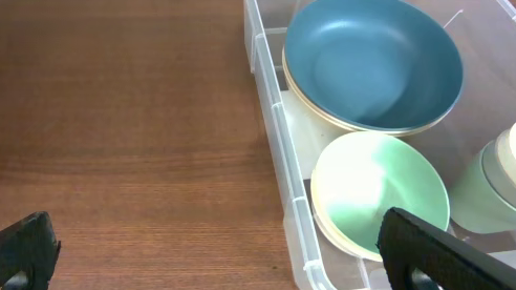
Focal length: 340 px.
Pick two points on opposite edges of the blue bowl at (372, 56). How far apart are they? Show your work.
Real size ≈ 19.9 cm
Edges: (284, 52), (463, 72)
Size in the image = √((463 - 284)² + (72 - 52)²) = 180 px
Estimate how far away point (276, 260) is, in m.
0.344
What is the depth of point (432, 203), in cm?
32.6
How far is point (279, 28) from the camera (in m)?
0.522
